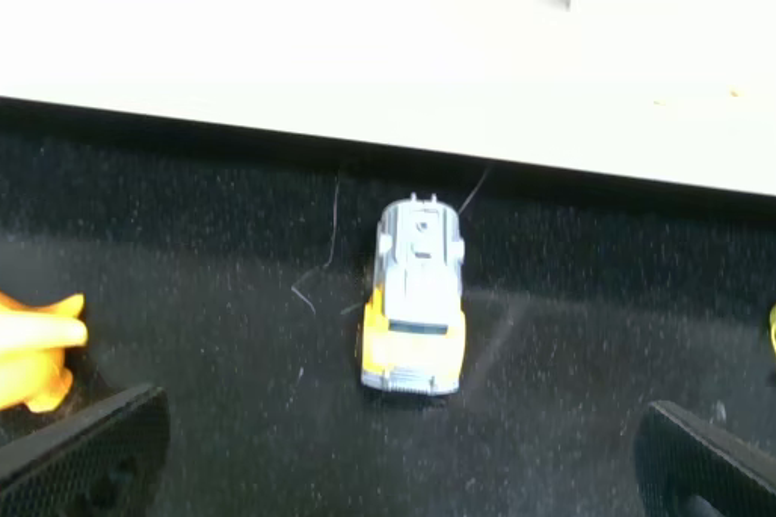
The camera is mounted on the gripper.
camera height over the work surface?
approx. 28.7 cm
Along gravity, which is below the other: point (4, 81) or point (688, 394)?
point (688, 394)
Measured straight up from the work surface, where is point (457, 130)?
approx. 8.9 cm
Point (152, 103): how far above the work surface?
approx. 8.8 cm
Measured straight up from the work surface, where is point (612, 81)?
approx. 10.6 cm
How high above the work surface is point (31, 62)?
approx. 9.3 cm
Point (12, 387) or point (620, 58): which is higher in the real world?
point (620, 58)
